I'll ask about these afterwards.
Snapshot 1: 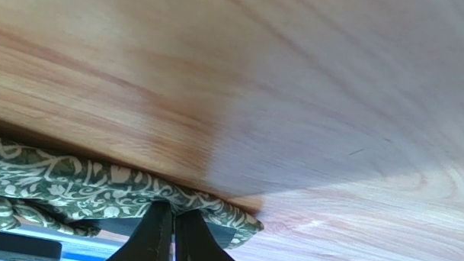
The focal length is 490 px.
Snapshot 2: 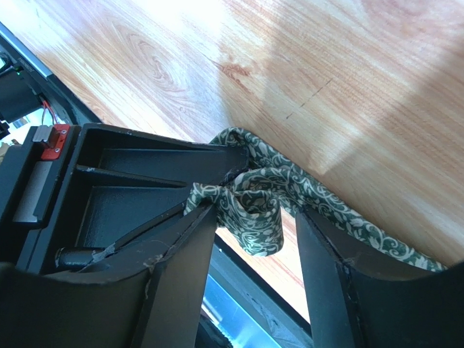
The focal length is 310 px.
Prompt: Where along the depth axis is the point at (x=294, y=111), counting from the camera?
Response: 4.9 inches.

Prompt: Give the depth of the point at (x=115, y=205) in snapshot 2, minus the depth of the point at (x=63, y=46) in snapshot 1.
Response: 3.3 inches.

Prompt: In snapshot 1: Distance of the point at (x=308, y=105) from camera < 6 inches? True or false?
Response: True.

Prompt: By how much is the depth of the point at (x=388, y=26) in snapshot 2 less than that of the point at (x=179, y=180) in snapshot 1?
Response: 1.9 inches.

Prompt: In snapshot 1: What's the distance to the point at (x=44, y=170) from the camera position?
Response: 3.9 inches.

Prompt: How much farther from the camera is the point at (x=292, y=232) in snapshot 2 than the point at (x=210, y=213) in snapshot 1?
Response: 2.1 inches.

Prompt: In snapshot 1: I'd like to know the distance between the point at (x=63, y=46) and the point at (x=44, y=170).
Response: 1.8 inches.

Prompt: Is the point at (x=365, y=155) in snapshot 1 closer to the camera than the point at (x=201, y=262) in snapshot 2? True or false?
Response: True.

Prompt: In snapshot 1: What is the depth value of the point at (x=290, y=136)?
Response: 3.6 inches.

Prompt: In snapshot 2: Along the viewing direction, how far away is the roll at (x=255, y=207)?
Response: 5.5 inches.

